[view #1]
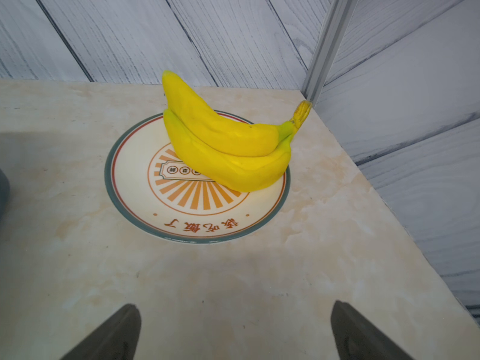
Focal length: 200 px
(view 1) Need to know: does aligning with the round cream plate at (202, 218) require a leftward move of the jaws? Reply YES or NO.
YES

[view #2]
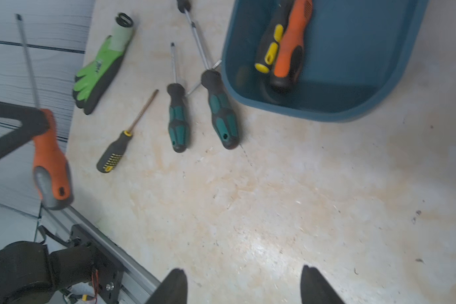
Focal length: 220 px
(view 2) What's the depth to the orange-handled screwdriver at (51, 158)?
about 186 mm

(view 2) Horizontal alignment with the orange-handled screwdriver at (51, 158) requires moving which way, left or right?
left

